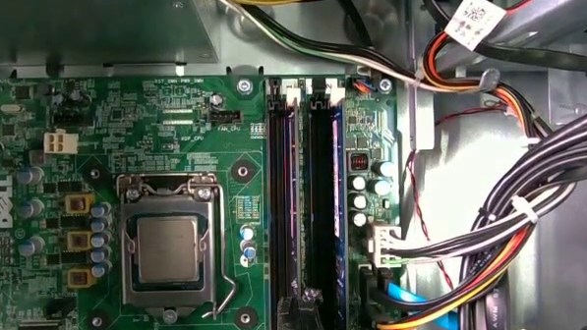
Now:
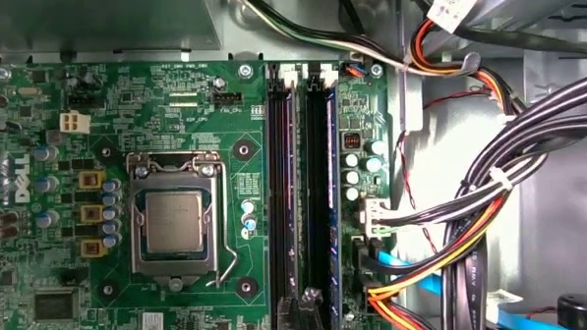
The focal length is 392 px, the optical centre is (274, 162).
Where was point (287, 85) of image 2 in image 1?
[289, 103]
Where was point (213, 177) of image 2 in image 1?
[210, 200]
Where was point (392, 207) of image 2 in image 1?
[403, 236]
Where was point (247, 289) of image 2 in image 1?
[246, 320]
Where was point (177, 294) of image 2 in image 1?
[171, 326]
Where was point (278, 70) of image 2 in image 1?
[280, 85]
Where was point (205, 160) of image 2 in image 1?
[201, 183]
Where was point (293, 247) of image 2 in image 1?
[296, 276]
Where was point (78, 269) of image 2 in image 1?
[65, 299]
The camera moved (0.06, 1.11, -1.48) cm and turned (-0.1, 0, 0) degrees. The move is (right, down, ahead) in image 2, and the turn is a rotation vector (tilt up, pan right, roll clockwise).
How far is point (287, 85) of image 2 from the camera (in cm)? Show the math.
Same point in image 1: (289, 103)
Lens distortion: small
With the camera's turn undone = (289, 103) rotated by (0.1, 0, 0) degrees = (289, 102)
Shift in y = 102 - 85 = 17 px
Pixels from centre = 102 - 162 = -60 px
Depth = (focal length × move down - pixels from centre × move ahead) / shift = (392 × 1.11 - (-60) × (-1.48)) / 17 = (435.12 - 88.8) / 17 = 346.32 / 17 = 20.4 cm
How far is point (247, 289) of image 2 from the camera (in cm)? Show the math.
Same point in image 1: (246, 320)
Lens distortion: small
With the camera's turn undone = (246, 320) rotated by (0.1, 0, 0) degrees = (246, 319)
Shift in y = 319 - 289 = 30 px
Pixels from centre = 319 - 162 = 157 px
Depth = (focal length × move down - pixels from centre × move ahead) / shift = (392 × 1.11 - 157 × (-1.48)) / 30 = (435.12 - (-232.36)) / 30 = 667.48 / 30 = 22.2 cm
